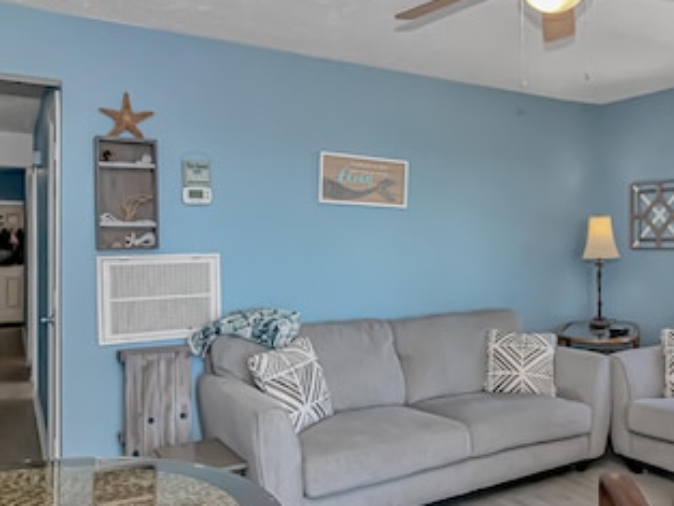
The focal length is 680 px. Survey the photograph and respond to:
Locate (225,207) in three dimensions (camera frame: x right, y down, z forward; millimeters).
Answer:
(-594, -253, 3929)

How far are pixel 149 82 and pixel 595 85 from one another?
291 cm

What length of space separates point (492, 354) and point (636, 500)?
246 cm

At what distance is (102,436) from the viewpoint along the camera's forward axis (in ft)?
12.0

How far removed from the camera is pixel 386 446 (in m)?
3.20

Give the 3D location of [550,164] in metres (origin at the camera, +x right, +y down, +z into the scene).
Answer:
(1.65, -0.68, 5.08)

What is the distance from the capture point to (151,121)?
147 inches

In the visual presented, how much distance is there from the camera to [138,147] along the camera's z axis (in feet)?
12.3

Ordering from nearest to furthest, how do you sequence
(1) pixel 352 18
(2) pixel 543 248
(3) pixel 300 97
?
(1) pixel 352 18 < (3) pixel 300 97 < (2) pixel 543 248

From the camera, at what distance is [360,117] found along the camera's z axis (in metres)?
4.31

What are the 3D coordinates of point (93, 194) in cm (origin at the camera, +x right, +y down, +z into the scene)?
(-118, -29, 365)

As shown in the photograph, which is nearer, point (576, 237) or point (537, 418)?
point (537, 418)

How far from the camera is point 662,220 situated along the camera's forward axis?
15.4 feet

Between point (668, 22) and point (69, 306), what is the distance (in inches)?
130

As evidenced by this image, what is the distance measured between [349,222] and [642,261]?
2286 mm

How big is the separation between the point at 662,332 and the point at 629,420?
880 millimetres

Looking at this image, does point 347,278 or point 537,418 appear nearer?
point 537,418

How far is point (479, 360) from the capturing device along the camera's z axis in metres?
4.24

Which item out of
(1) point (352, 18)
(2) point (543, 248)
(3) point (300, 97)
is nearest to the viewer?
(1) point (352, 18)

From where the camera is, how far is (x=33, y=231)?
588 centimetres

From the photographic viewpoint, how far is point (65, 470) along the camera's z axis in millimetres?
1814

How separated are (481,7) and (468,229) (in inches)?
74.1

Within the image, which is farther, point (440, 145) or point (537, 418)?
point (440, 145)
